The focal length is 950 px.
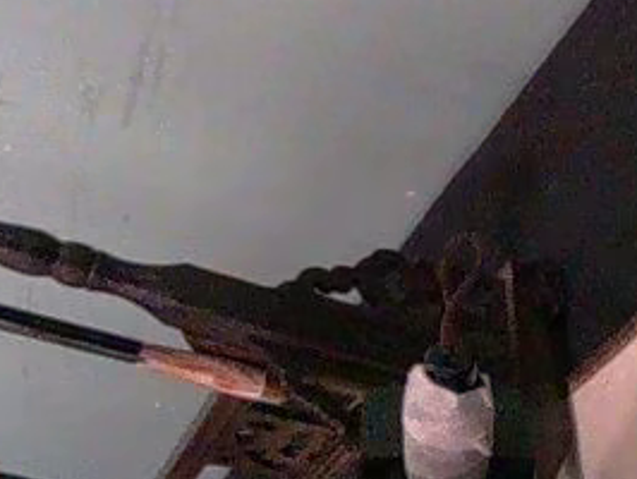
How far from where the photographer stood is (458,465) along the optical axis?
0.480 ft

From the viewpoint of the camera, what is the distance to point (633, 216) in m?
0.306

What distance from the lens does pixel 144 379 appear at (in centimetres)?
67.8

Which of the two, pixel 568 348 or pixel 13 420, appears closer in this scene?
pixel 568 348

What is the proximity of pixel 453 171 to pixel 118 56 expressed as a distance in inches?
6.85

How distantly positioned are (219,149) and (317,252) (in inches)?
3.83

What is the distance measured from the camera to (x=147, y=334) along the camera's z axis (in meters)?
0.623

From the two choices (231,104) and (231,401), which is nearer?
(231,401)

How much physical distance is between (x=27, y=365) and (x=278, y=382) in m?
0.424

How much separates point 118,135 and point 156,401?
0.285 meters

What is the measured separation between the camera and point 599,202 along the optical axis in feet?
1.077

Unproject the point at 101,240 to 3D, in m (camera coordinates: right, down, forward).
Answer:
(-0.121, -0.001, 0.549)

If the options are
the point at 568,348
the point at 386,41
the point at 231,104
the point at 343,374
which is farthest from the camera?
the point at 231,104

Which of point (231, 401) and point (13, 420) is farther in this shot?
point (13, 420)

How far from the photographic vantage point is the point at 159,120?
1.521 ft

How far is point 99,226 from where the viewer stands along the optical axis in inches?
21.10

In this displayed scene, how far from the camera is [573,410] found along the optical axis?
12.17 inches

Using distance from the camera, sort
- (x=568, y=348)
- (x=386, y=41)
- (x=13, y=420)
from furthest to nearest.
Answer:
1. (x=13, y=420)
2. (x=386, y=41)
3. (x=568, y=348)

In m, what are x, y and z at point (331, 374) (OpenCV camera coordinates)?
(0.004, 0.039, 0.288)

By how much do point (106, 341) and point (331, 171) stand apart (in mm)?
221

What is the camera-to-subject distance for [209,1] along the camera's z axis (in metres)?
0.401

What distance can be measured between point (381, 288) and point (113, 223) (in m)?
0.262

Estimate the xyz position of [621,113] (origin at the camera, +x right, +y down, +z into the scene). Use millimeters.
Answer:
(109, -45, 329)
